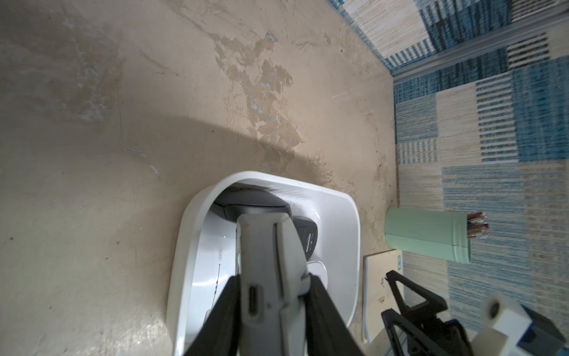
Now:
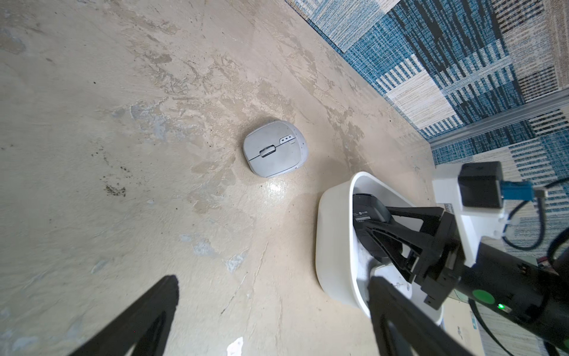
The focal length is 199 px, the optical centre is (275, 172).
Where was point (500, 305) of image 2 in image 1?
moved
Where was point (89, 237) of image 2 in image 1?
out of view
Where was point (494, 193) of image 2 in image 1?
moved
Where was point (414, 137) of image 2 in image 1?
[373, 71]
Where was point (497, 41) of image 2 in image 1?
out of view
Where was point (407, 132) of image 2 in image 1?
[364, 66]
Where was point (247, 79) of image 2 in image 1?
out of view
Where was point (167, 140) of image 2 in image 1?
out of view
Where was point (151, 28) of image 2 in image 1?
out of view
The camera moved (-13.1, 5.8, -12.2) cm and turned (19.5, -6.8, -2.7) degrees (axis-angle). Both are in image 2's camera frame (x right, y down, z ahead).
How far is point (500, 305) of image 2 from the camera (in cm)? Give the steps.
In image 1: it moved, so can't triangulate
Estimated depth ≈ 18.5 cm
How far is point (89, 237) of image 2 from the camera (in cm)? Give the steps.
In image 1: out of view, so can't triangulate
Estimated depth ≈ 14.1 cm
